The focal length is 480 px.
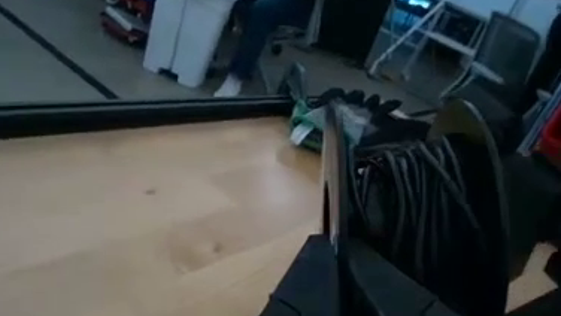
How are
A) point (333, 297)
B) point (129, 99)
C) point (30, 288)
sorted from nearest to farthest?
point (333, 297), point (30, 288), point (129, 99)

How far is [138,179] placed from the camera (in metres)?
0.364

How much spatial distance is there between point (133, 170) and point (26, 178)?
2.99 inches

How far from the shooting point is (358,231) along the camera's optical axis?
12.3 cm

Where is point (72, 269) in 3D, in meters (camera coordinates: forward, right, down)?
(0.262, -0.112, 0.060)

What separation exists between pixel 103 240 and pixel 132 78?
2.589 meters

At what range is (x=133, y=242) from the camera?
0.984ft

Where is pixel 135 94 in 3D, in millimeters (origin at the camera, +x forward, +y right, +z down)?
(2557, -753, -327)

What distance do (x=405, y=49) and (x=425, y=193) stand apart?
5154 millimetres

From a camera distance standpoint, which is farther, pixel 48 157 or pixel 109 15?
pixel 109 15

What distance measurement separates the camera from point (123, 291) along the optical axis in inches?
10.27

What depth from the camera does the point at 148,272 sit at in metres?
0.281

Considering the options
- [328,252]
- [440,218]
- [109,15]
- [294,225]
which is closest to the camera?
[328,252]

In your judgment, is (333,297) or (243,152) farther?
(243,152)

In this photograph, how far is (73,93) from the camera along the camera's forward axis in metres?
2.312

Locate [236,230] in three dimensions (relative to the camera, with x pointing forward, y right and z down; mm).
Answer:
(352, -32, 53)

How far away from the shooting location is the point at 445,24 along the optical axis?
4785 millimetres

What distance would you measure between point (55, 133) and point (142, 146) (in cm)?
6.6

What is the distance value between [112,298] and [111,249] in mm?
40

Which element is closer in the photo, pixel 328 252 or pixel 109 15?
pixel 328 252

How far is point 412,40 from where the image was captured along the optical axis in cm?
495.6

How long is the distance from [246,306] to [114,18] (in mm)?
3347

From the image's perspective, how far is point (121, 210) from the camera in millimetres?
323
